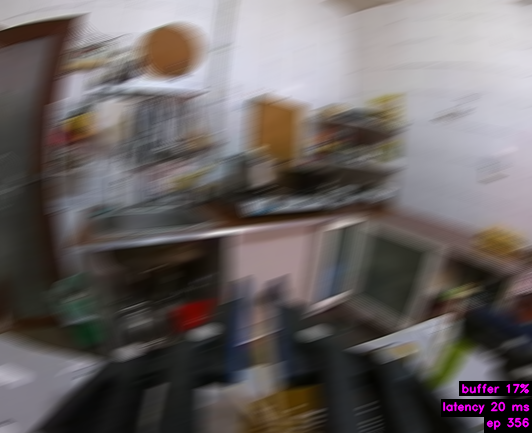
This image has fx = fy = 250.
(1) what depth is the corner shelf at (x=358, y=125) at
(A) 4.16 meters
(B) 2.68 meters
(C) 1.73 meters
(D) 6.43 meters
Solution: (C)
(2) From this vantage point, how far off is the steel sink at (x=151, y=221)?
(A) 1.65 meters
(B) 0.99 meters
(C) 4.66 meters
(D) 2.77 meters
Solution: (B)
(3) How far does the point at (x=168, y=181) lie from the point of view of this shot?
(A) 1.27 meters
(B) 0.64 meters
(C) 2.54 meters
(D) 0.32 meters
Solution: (A)
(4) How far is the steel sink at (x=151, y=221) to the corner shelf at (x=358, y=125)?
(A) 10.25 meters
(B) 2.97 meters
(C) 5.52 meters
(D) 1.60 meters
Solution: (D)
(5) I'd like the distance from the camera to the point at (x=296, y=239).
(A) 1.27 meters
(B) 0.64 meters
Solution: (A)
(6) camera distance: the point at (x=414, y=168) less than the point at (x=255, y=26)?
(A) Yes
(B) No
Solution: (B)
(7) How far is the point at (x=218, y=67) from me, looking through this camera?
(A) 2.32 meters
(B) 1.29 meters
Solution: (B)
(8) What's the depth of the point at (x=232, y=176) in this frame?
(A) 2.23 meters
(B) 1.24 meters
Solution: (B)
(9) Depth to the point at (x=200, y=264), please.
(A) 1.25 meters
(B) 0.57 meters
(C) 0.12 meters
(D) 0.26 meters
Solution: (A)
